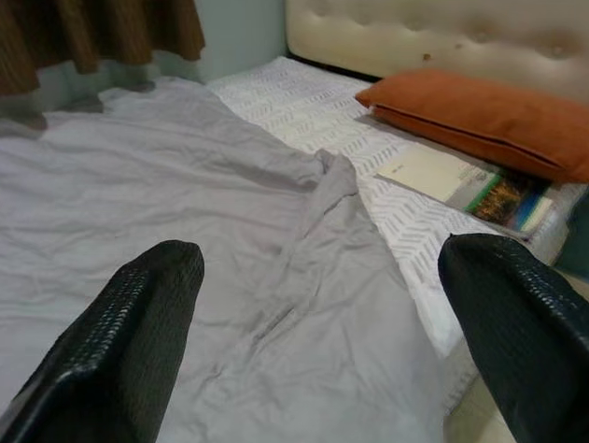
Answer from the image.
Prompt: Quick one: depth of the spot at column 3, row 49 in centimeters?
Response: 67.8 centimetres

Prompt: Estimate the distance between the camera and the spot at column 302, row 311. Measure in centimeters.
Response: 39.8 centimetres

Prompt: What's the camera's distance to the spot at column 135, row 180 in centimeters?
Response: 66.3 centimetres

Prompt: Which one is farther, camera-wise: the spot at column 321, row 129 or the spot at column 399, row 250?
Response: the spot at column 321, row 129

